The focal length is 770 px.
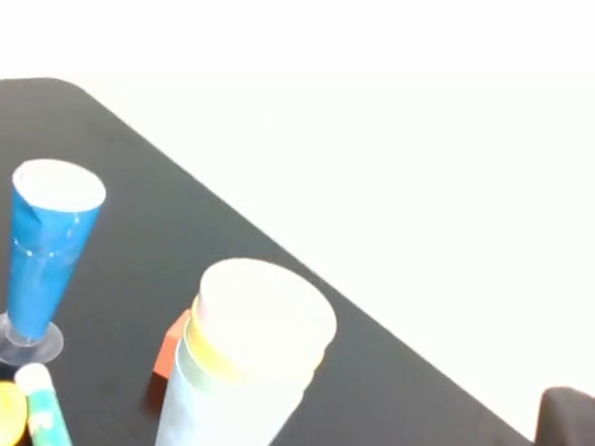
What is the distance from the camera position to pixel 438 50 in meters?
0.595

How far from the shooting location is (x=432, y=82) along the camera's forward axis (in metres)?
0.604

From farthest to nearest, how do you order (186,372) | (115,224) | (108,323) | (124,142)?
1. (124,142)
2. (115,224)
3. (108,323)
4. (186,372)

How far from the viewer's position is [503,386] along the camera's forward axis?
2.052 ft

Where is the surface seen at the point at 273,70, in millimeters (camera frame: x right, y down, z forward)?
(-22, -136, 687)

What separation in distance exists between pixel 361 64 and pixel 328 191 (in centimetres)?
11.6

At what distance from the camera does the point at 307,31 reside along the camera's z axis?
25.87 inches

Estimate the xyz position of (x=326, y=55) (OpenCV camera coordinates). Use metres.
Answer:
(0.025, -0.142, 0.652)

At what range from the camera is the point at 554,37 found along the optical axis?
54.4 cm

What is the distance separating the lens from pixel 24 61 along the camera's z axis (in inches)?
33.67

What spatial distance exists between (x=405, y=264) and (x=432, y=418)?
14.4 cm

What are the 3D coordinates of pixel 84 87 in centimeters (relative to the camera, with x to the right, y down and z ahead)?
(-22.8, -14.6, 82.2)

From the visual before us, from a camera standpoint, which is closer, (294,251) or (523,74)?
(523,74)

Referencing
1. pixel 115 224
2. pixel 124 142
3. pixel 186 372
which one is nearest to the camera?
pixel 186 372

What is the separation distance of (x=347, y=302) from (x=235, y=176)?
17.4 cm

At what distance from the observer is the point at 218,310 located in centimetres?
35.6

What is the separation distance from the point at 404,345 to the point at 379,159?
15.5 centimetres

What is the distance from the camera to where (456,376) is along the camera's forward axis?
64.3 cm

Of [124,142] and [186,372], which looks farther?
[124,142]

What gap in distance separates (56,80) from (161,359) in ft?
1.374

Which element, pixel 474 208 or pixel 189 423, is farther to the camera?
pixel 474 208

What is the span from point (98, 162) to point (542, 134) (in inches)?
14.80

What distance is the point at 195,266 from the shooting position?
24.25 inches
